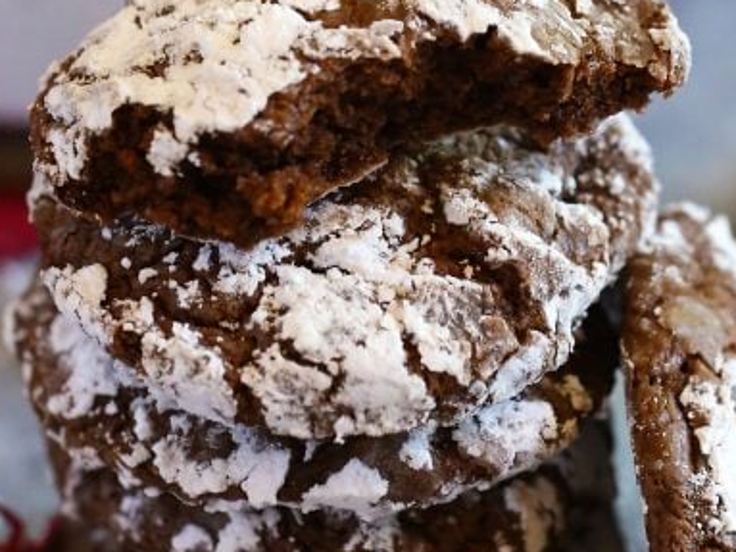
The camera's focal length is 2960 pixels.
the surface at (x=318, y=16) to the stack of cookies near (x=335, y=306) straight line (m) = 0.028
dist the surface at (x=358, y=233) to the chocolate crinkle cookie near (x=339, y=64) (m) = 0.018
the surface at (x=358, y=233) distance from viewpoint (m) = 0.286
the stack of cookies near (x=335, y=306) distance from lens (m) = 0.281
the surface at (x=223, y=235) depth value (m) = 0.281
